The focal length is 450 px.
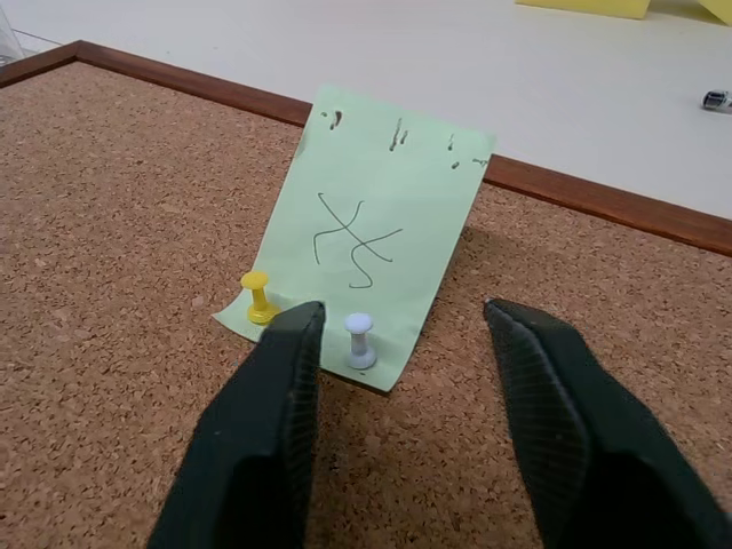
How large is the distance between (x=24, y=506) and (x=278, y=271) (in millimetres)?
73

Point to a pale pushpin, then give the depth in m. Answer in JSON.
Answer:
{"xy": [358, 339], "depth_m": 0.104}

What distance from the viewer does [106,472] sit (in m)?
0.089

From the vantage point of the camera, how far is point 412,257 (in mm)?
118

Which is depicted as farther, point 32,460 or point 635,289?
point 635,289

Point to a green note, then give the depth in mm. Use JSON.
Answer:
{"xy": [373, 233], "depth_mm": 120}

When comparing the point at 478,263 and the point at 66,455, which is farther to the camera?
the point at 478,263

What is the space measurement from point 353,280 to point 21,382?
0.271ft

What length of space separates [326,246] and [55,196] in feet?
0.339

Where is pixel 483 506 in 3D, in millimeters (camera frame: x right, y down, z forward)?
(24, 45, 87)

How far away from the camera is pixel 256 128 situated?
191 millimetres

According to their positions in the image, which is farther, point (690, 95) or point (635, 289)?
point (690, 95)

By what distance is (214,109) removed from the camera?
0.666ft

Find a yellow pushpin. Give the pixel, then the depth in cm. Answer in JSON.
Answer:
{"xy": [257, 295], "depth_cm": 11.1}

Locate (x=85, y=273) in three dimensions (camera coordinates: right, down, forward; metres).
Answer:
(-0.079, 0.000, 0.128)

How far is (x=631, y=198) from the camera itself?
0.158 m

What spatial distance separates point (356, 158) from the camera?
4.80 inches

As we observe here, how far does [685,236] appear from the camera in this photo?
0.474 feet

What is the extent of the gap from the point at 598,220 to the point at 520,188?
2.8cm

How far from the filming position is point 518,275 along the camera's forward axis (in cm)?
13.2
